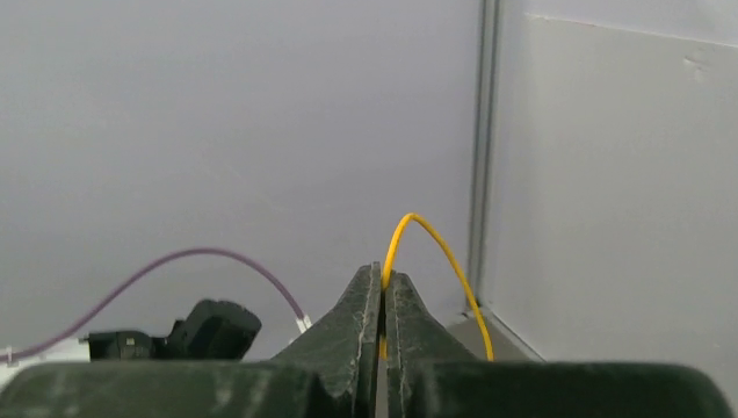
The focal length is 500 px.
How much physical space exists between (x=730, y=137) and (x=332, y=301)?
68.2 centimetres

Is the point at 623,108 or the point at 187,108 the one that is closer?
the point at 623,108

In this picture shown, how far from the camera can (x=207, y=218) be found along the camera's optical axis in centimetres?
79.9

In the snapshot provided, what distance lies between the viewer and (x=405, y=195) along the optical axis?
934 millimetres

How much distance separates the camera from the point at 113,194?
0.730m

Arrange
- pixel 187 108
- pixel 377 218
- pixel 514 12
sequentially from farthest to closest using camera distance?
pixel 377 218
pixel 514 12
pixel 187 108

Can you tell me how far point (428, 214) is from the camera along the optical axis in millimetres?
972

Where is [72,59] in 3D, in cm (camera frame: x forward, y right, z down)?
(65.2, -37.3, -18.8)

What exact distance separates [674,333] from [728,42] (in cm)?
37.7

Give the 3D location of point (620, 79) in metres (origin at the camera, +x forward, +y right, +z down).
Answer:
(0.664, 0.340, -0.175)

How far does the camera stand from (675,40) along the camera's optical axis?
22.96 inches

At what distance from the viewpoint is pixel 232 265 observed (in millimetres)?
846

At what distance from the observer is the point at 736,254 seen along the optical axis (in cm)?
56.3

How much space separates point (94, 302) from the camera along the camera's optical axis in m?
0.779

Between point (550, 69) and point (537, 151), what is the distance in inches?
5.40

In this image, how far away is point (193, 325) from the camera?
0.522 m

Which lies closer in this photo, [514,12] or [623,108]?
[623,108]

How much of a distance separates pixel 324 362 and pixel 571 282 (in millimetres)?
834

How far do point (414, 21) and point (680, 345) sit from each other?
24.43 inches

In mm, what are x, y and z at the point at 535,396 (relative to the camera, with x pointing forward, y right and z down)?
(32, 11, 12)

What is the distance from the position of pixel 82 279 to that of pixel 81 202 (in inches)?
4.80

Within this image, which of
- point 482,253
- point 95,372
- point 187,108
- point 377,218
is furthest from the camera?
point 482,253

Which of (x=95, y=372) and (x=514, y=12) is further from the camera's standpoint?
(x=514, y=12)
